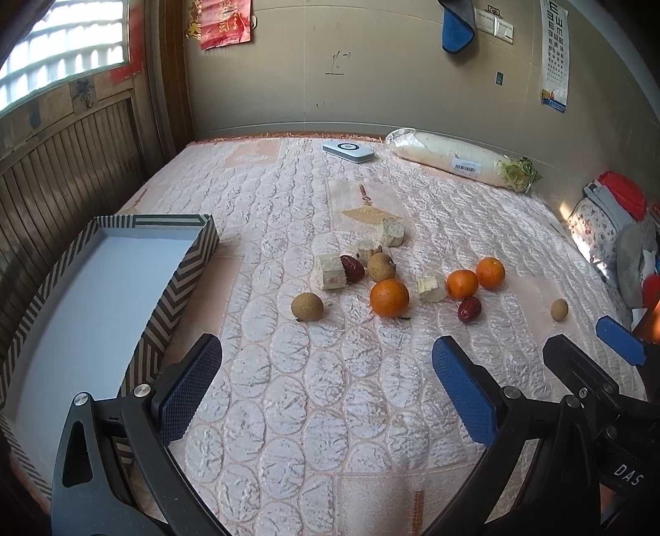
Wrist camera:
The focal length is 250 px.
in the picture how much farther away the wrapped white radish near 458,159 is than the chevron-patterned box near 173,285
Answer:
213 millimeters
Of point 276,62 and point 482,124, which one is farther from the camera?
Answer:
Point 482,124
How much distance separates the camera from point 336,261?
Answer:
213 millimeters
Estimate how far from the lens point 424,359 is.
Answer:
178 millimeters
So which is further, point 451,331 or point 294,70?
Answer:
Point 294,70
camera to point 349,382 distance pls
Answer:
168 millimeters
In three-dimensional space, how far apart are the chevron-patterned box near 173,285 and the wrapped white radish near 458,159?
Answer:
481 millimeters
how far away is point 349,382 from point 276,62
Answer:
796 millimeters
